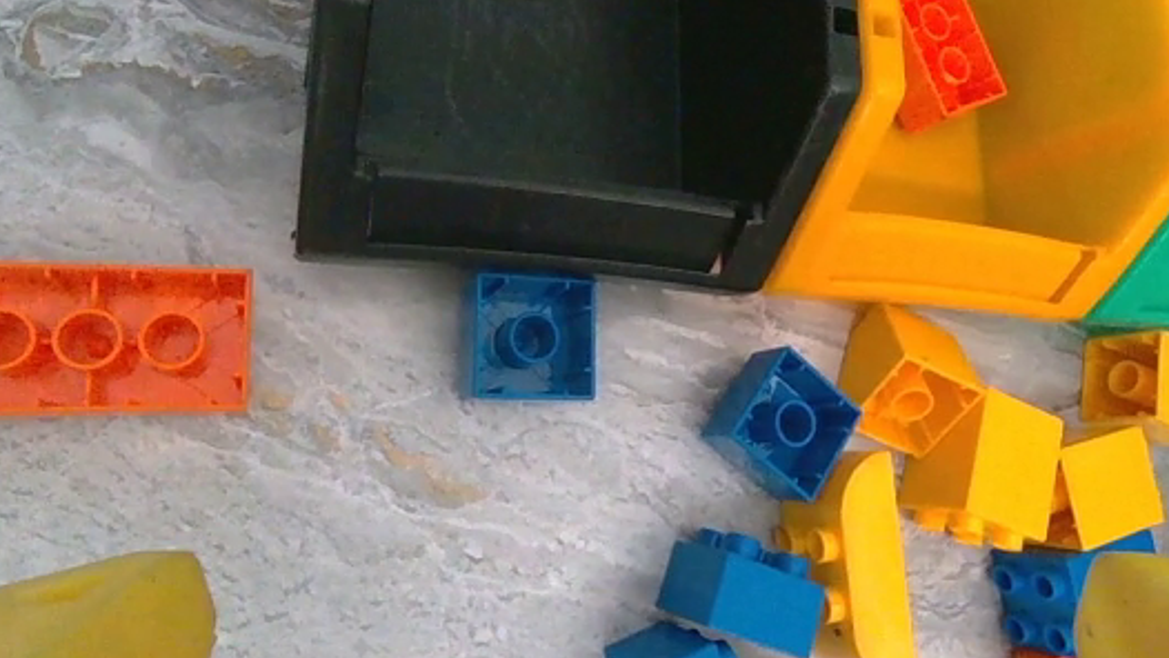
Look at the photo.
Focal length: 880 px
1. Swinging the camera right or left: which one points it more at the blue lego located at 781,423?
right
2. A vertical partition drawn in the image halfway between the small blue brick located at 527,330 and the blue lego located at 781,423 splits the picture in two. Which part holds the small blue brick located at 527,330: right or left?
left
